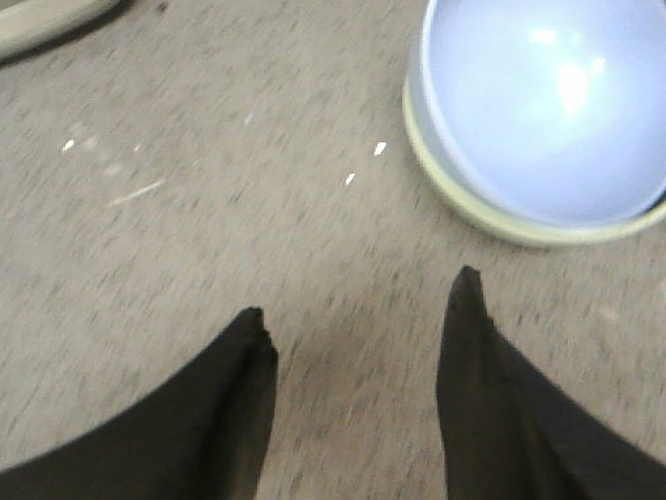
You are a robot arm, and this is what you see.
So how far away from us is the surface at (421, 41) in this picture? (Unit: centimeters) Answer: 24.0 centimeters.
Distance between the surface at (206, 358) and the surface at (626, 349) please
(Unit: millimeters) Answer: 249 millimeters.
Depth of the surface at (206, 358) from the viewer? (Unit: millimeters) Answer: 98 millimeters.
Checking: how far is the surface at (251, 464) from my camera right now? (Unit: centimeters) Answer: 10.4 centimeters.
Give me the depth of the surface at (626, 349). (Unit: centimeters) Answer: 29.2 centimeters.
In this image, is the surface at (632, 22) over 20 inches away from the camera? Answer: Nope.
